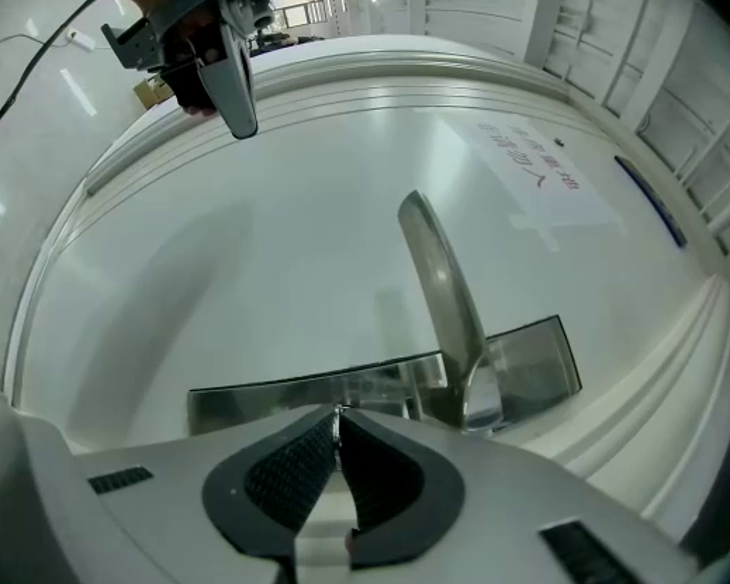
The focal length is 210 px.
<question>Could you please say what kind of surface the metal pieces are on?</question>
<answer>They are on a smooth, glossy white surface with a raised, ridged border.</answer>
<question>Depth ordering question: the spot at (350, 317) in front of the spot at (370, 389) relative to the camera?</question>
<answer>no</answer>
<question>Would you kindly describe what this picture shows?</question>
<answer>A wide-angle view from a gripper shows a curved metal blade-like piece standing by a flat, shiny metal strip on a white surface, with a sheet of paper bearing red handwriting and another device at the top left.</answer>
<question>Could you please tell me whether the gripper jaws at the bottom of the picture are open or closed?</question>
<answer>The tips of the gripper jaws appear to be closed together.</answer>
